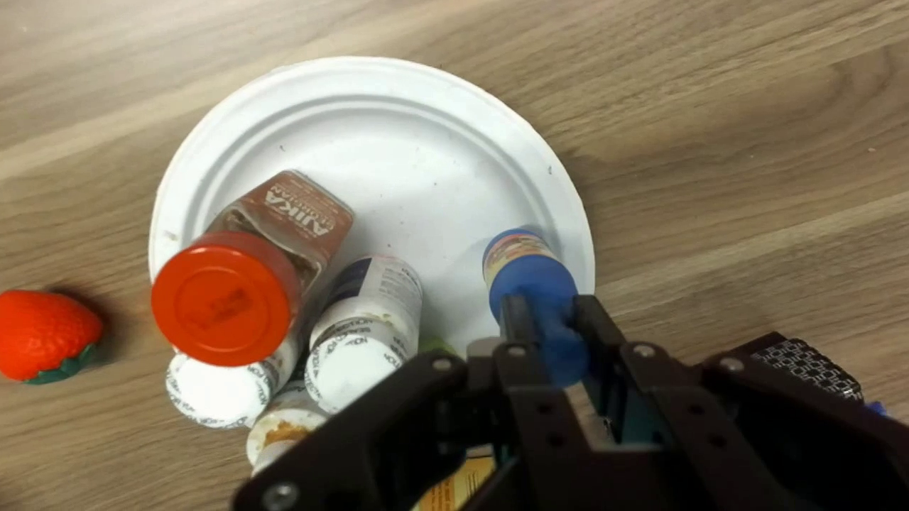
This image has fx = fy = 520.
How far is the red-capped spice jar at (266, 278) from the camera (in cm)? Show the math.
True size ≈ 3.8 cm
Opposite edges: (201, 235), (302, 303)
Size in pixels = √((302 − 201)² + (303 − 235)²) = 122 px
Distance = focal length × true size / size in pixels = 520 × 3.8 / 122 = 16.2 cm
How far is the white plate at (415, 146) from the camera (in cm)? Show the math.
True size ≈ 19.5 cm
Opposite edges: (181, 146), (591, 245)
Size in pixels = √((591 − 181)² + (245 − 146)²) = 422 px
Distance = focal length × true size / size in pixels = 520 × 19.5 / 422 = 24.0 cm
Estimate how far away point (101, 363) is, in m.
0.291
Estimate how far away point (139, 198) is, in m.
0.261
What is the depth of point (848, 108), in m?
0.257
